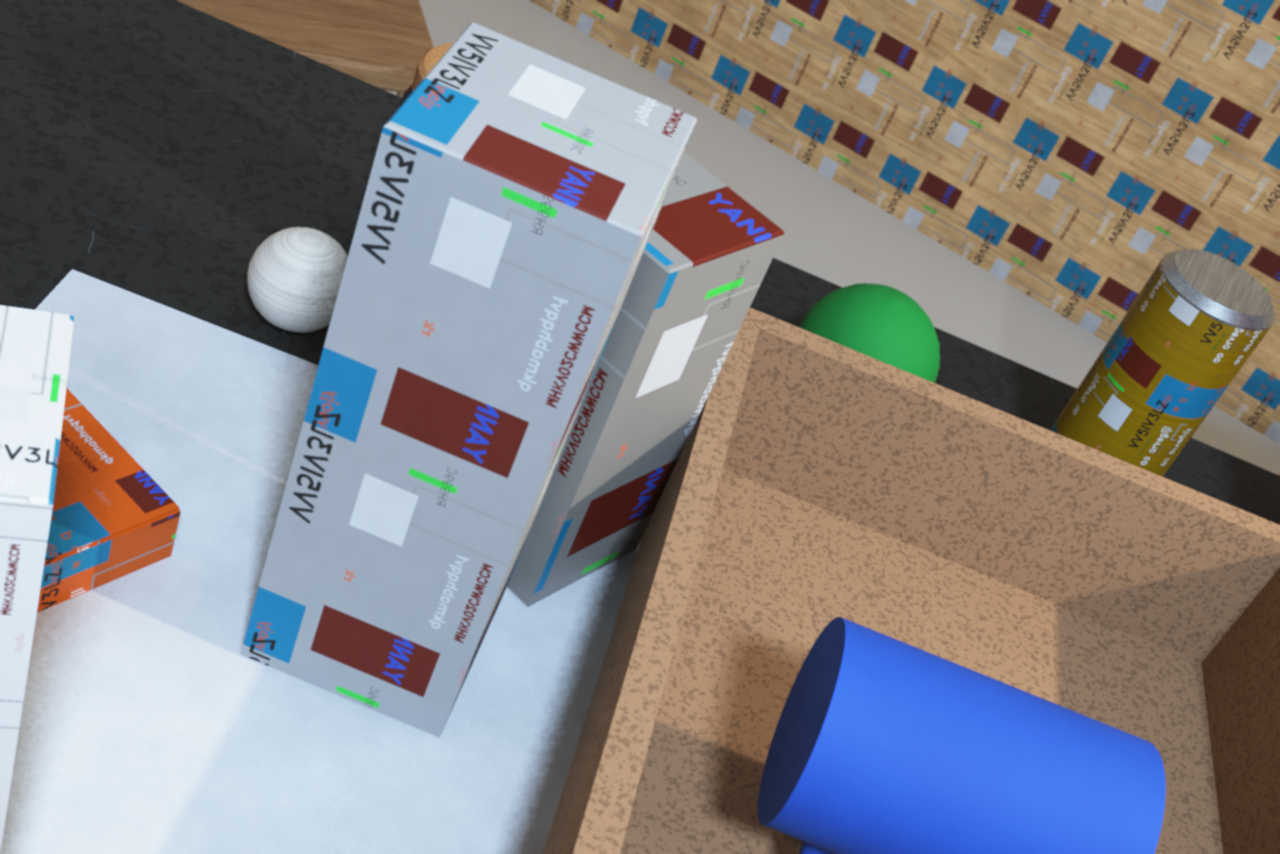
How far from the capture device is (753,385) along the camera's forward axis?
668 mm

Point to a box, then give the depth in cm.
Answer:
(456, 367), 45.2 cm

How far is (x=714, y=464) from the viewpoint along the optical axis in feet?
1.89

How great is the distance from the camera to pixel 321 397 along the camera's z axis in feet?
1.54

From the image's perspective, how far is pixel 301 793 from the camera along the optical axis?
0.51 m

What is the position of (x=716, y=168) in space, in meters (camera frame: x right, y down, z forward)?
(0.134, -0.454, 2.859)

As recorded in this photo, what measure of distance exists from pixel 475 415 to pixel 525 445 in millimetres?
16

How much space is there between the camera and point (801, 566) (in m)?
0.66

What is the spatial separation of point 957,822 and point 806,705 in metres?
0.06

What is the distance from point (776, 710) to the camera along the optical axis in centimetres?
59.8

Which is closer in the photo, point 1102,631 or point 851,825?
point 851,825

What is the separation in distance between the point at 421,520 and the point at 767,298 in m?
0.37

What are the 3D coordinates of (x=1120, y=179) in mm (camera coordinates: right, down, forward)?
(803, -414, 2719)

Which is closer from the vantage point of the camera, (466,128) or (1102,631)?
(466,128)

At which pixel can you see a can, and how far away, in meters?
[1169,360], 0.687 meters

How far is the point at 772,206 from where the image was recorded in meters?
2.82

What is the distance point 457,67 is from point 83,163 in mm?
329

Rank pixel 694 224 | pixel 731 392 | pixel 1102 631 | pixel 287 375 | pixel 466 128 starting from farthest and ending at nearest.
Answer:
pixel 1102 631, pixel 287 375, pixel 731 392, pixel 694 224, pixel 466 128

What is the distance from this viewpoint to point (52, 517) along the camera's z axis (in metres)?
0.53
